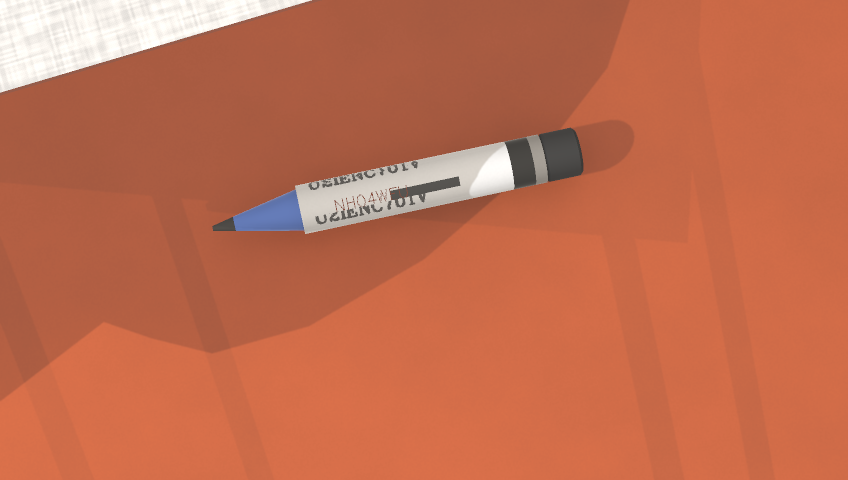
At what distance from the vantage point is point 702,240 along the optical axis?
2.147 ft

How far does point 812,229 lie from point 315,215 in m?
0.173

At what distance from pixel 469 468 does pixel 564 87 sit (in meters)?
0.141

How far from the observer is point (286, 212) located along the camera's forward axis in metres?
0.642

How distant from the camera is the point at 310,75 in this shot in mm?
671

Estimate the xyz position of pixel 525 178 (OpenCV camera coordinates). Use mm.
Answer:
(35, -21, 647)

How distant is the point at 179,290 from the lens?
2.131ft

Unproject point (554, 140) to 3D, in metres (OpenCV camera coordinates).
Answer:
(0.045, -0.034, 0.647)

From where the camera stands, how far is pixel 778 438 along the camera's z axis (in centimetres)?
63.5

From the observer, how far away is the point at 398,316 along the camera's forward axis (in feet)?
2.122

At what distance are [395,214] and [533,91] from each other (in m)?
0.069

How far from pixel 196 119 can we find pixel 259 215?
1.89 inches

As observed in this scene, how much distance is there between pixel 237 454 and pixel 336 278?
69mm

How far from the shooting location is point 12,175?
2.169ft

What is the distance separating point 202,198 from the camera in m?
0.659

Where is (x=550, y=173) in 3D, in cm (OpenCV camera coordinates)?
(4.4, -2.3, 64.7)

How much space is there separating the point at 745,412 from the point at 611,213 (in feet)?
0.272

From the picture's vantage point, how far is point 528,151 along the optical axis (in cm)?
64.5
